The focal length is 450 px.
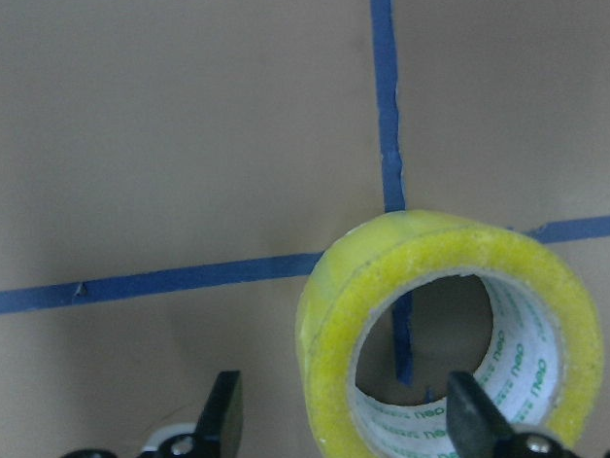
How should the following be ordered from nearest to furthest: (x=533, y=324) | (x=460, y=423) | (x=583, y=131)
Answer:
(x=460, y=423) → (x=533, y=324) → (x=583, y=131)

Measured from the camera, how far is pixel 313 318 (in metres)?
0.161

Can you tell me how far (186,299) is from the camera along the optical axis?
196 mm

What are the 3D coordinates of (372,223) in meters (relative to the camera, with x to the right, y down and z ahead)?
(0.028, -0.002, 0.186)

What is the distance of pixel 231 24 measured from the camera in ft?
0.563

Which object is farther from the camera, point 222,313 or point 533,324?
point 222,313

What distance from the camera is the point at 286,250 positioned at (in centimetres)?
19.4

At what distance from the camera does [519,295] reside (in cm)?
16.9

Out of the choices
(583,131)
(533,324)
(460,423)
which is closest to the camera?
(460,423)

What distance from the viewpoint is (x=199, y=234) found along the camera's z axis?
0.190 meters

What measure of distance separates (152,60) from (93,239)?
0.075 m

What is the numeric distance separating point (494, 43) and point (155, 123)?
0.138 m

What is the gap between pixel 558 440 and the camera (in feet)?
0.349

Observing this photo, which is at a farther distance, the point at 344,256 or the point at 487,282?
the point at 487,282

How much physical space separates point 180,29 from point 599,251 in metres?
0.204

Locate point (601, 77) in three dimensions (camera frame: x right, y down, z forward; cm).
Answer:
(12.4, -6.3, 18.6)

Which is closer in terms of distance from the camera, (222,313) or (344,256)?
(344,256)

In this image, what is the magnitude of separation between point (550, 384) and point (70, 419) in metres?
0.200

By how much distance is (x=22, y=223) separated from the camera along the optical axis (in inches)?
7.23

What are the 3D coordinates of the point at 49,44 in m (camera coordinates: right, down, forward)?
(-0.095, -0.068, 0.169)

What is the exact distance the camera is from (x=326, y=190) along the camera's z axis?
18.9 centimetres

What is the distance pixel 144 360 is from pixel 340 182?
0.379 ft

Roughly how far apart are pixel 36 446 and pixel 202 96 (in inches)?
6.74
